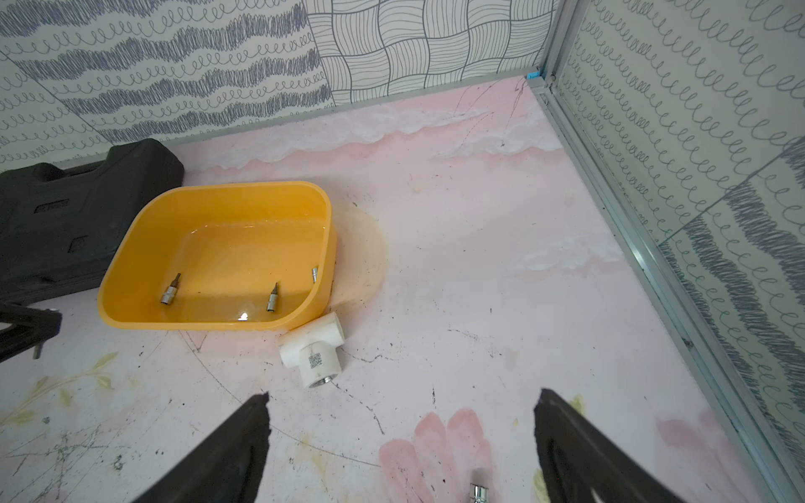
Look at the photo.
Q: Sliding the yellow box at pixel x=241, y=236 straight sideways out of the frame, which way is the longer trip, left or right?
a) right
b) left
A: a
Q: If the gripper's shell got scuffed by the white pipe fitting at pixel x=308, y=344, which side, left or right in the camera's view, would the scuff least likely be on?
a) right
b) left
A: a
Q: If the yellow box at pixel x=241, y=236 were pushed to the right in the image, would it end up nearer the photo's centre?
a) no
b) yes
A: b
